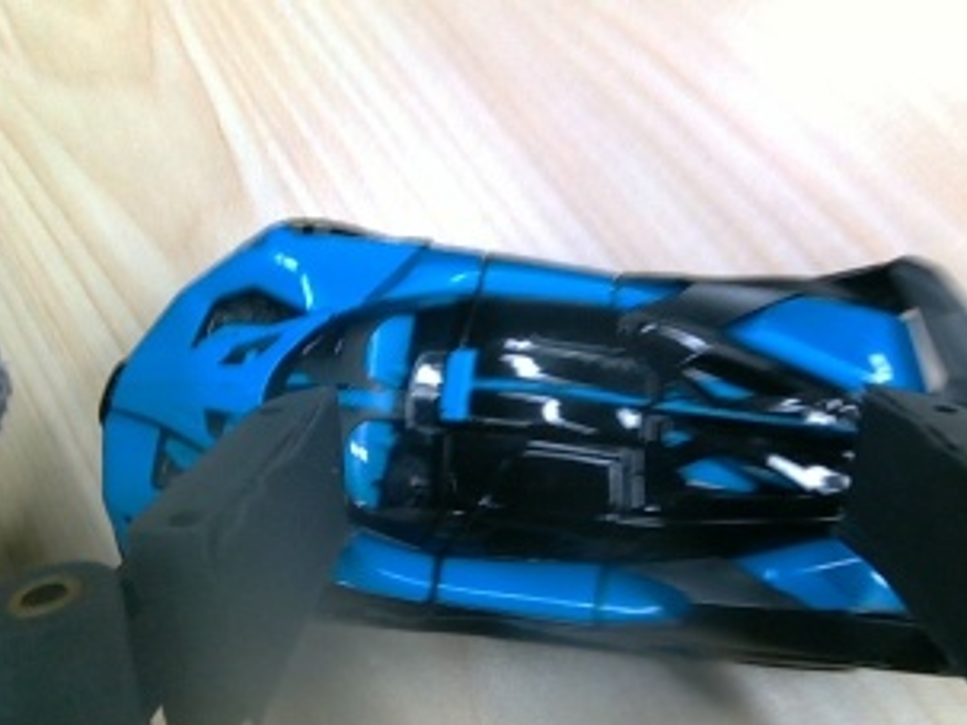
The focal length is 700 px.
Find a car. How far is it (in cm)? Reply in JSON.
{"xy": [598, 423], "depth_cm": 10.4}
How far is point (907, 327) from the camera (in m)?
0.113
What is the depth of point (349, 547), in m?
0.099
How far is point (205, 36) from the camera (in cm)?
17.5
